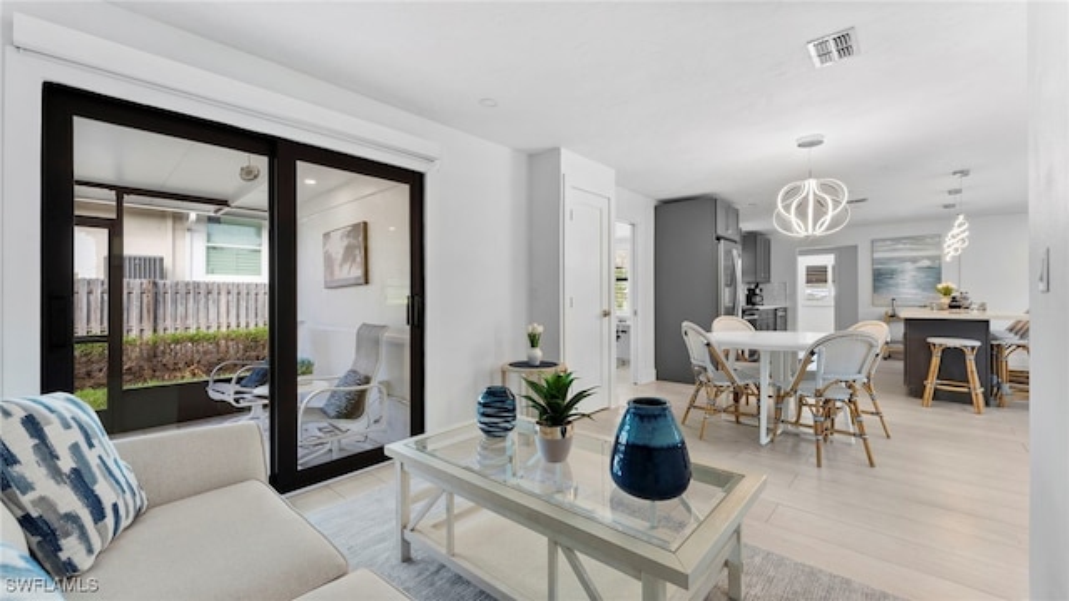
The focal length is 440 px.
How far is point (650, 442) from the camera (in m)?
1.291
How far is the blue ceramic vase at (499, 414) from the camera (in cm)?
183.0
